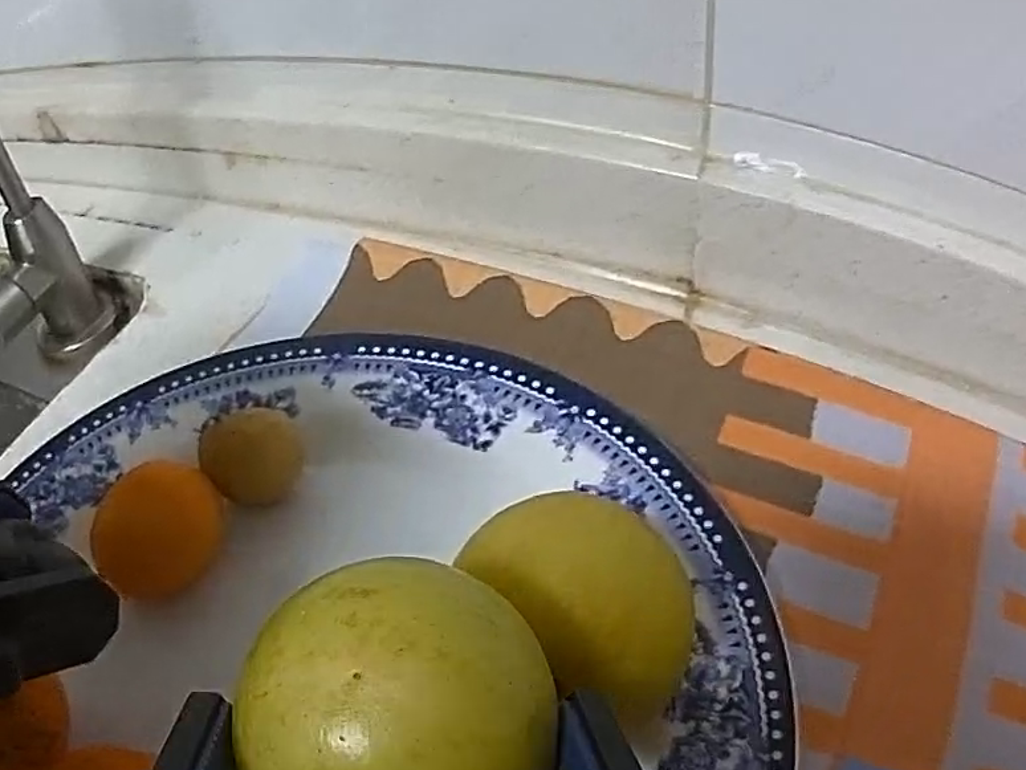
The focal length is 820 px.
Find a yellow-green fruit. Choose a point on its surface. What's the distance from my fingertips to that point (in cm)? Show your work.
Where the fingertips would meet: pixel (401, 716), depth ≈ 12.9 cm
Yellow-green fruit: pixel (393, 700), depth ≈ 10.1 cm
Forward = object depth - fingertip depth = 10.1 - 12.9 = -2.8 cm
Right of the fingertips ≈ -0.1 cm
Down from the fingertips ≈ -1.0 cm
Straight-line distance = √(forward² + right² + down²) = √((-2.8)² + (-0.1)² + (-1.0)²) = 3.0 cm
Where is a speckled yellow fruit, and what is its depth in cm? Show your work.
Position in the image: (252, 455)
Opposite edges: (200, 465), (304, 450)
Apparent size = √((304 - 200)² + (465 - 450)²) = 105 px
Real size ≈ 2.7 cm
Depth = focal length · real size / apparent size = 820 · 2.7 / 105 = 21.1 cm
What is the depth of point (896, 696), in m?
0.156
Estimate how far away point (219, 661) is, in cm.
19.0
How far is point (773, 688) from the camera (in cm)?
15.1
